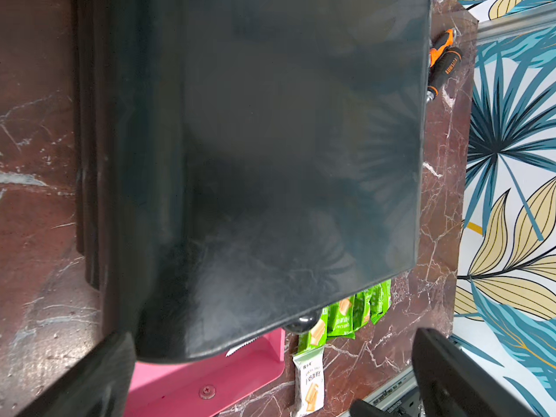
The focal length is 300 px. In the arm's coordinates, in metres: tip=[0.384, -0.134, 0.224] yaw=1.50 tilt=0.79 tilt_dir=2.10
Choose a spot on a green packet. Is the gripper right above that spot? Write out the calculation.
Green packet: pixel (318, 339)
Where the gripper would land: (235, 314)
Error right in the image ≈ 0.233 m
Error up in the image ≈ -0.173 m
Image right, in the arm's axes = (cos(yaw), sin(yaw)) = (cos(1.50), sin(1.50)) = (0.071, 0.997)
Image up, in the arm's axes = (-sin(yaw), cos(yaw)) = (-0.997, 0.071)
Move = error right × image right + error up × image up = 0.233 × (0.071, 0.997) + (-0.173) × (-0.997, 0.071) = (0.189, 0.220) m
New position = tip + move = (0.384, -0.134) + (0.189, 0.220) = (0.573, 0.086) m
Length of the move = √(0.189² + 0.220²) = 0.290 m
Lined up (within 0.02 m)? 0.290 ≥ 0.02, so no
